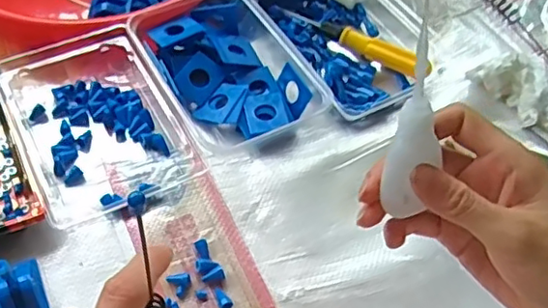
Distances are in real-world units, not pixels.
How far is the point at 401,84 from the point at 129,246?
27.5 centimetres

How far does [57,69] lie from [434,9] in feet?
1.183

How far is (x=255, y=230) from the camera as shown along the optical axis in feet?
1.420

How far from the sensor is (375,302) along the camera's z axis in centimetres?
41.0

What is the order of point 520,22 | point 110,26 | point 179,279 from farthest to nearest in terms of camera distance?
point 520,22
point 110,26
point 179,279

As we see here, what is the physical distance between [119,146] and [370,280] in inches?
8.66

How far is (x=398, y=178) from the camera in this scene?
32.6 cm

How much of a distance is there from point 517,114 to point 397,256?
0.594 ft

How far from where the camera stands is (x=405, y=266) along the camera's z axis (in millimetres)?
427

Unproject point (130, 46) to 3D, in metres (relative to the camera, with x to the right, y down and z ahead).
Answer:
(-0.123, -0.091, 0.503)

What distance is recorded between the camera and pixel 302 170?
1.547 ft

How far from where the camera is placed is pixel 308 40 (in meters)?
0.544

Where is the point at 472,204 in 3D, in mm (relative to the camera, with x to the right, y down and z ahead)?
(98, 26, 310)

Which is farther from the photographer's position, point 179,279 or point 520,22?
point 520,22

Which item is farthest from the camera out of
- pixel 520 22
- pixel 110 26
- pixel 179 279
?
pixel 520 22

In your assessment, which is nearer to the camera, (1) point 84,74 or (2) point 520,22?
(1) point 84,74

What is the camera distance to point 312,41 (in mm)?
549

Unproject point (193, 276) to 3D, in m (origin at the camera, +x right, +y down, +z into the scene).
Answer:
(-0.056, 0.085, 0.406)

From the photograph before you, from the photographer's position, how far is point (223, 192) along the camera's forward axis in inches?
17.75

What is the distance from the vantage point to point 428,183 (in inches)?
12.36

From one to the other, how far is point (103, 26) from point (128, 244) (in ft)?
0.679

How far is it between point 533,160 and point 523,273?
0.059 meters
